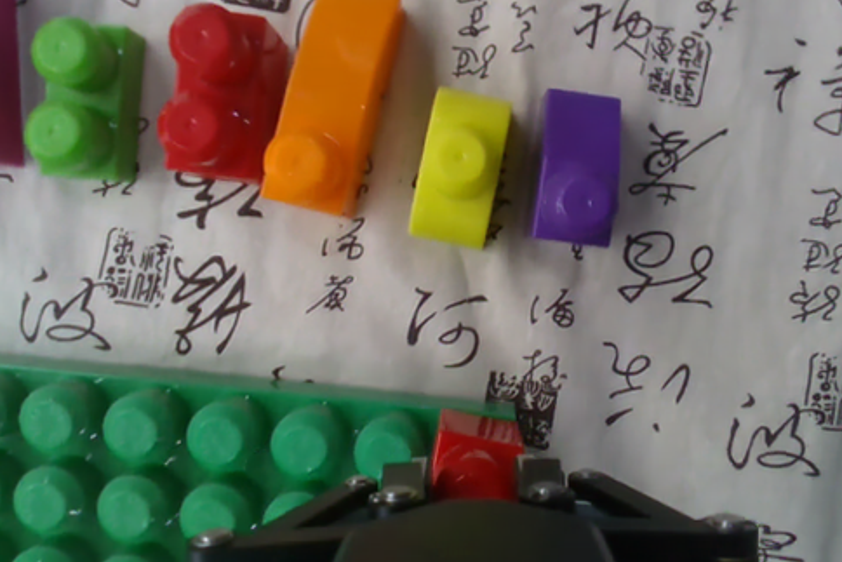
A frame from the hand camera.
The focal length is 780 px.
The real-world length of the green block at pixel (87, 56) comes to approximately 5.9 cm.
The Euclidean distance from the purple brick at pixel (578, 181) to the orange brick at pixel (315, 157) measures 9.5 cm.
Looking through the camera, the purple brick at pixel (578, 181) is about 28.7 cm away.
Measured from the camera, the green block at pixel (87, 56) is 29.8 cm away.
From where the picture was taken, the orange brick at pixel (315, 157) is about 28.1 cm away.
